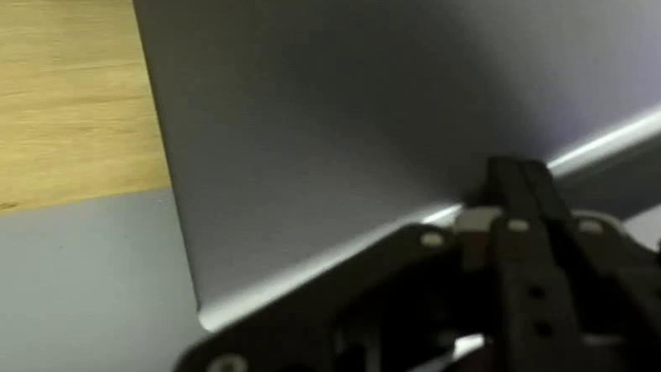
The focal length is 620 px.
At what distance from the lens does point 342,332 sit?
108mm

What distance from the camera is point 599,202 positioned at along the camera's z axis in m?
0.16

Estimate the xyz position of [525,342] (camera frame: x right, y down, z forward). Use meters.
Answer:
(0.028, 0.023, 0.088)

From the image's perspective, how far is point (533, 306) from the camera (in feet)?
0.32

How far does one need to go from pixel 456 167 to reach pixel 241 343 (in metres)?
0.09

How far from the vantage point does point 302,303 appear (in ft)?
0.36

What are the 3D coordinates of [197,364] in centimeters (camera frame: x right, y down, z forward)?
(-2.0, 2.7, 9.7)

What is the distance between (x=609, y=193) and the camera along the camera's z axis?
15.7cm

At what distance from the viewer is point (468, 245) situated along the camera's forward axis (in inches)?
5.03

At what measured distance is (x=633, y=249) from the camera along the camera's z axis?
120 mm

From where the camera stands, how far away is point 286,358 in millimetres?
97

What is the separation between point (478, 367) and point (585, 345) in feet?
0.06

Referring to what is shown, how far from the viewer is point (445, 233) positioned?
0.422ft

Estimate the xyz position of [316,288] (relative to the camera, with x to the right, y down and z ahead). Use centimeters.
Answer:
(-0.2, 1.8, 11.3)

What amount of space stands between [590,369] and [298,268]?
0.11 m

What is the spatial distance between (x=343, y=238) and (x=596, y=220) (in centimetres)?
7.2
